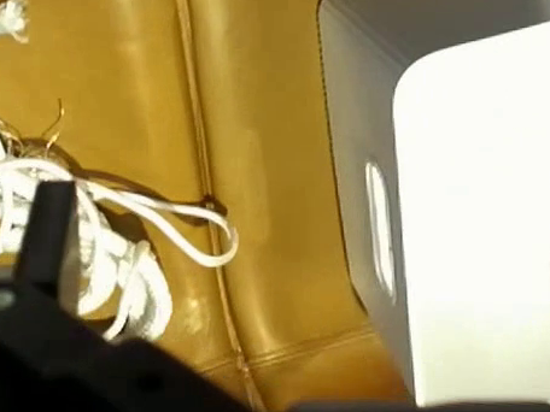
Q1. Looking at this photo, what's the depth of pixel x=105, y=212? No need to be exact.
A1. roughly 0.63 meters

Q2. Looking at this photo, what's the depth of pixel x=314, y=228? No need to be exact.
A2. roughly 0.70 meters

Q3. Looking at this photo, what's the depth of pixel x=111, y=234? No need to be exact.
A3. roughly 0.63 meters

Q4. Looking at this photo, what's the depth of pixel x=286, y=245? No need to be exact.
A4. roughly 0.70 meters

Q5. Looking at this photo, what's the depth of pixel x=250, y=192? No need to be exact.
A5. roughly 0.66 meters

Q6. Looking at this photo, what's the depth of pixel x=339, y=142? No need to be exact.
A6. roughly 0.65 meters

